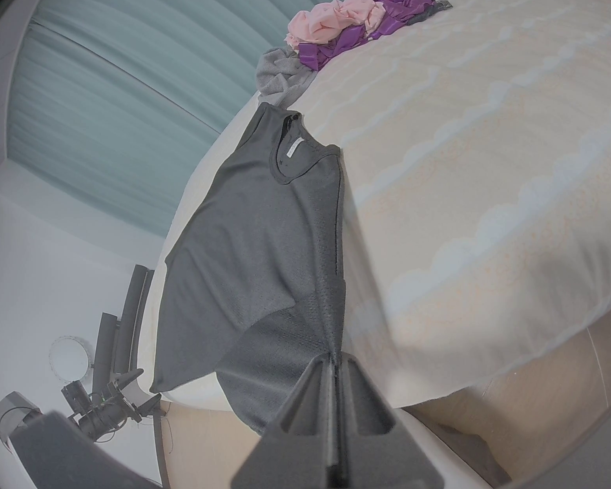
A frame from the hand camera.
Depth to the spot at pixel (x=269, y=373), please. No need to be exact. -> 0.13 meters
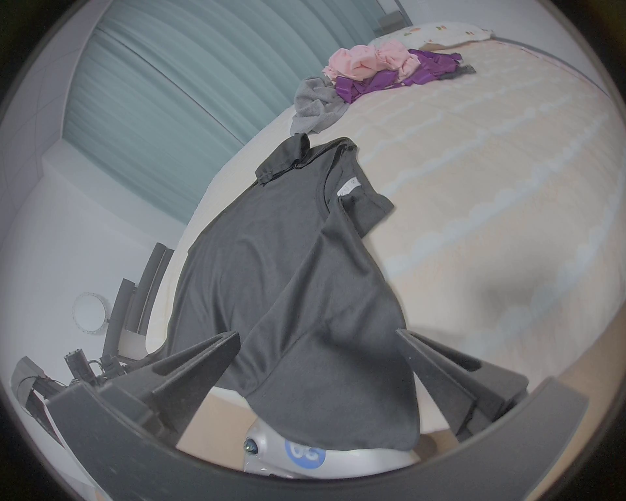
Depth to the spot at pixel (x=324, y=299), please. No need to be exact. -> 0.15 meters
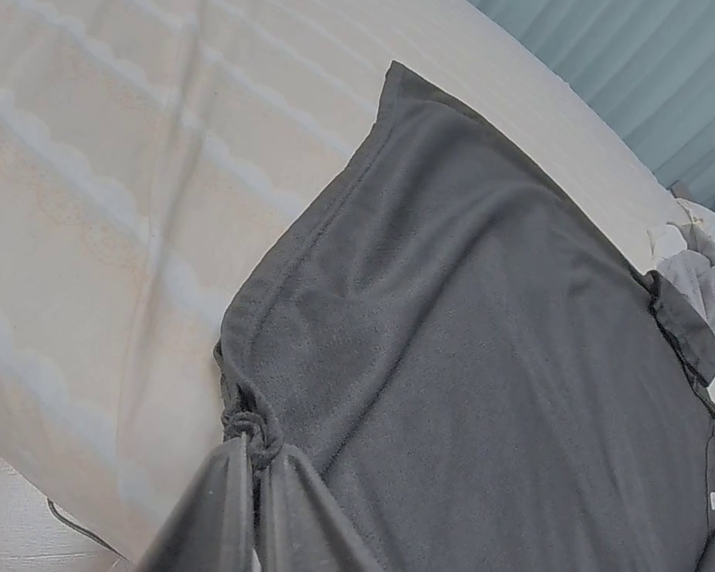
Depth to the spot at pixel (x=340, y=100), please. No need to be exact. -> 0.29 meters
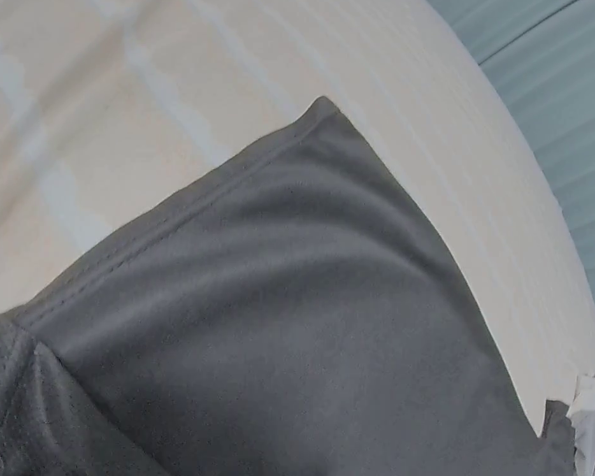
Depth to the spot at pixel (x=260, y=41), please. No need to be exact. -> 0.24 meters
